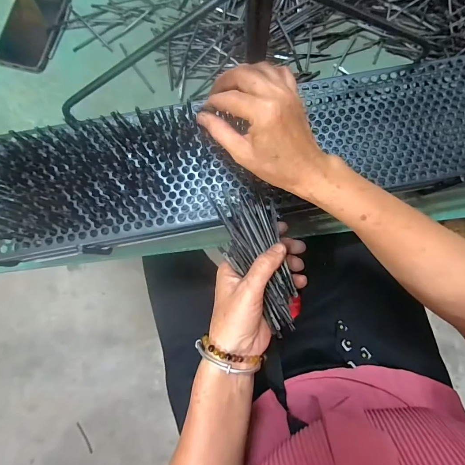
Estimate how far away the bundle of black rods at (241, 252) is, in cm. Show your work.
Opposite edges: (237, 191), (278, 337)
Actual size ≈ 15.4 cm
Size in pixels = sqrt((278 - 237)^2 + (337 - 191)^2) = 152 px
Focal length ≈ 290 px
Depth = focal length * actual size / size in pixels = 290 * 15.4 / 152 = 29.4 cm
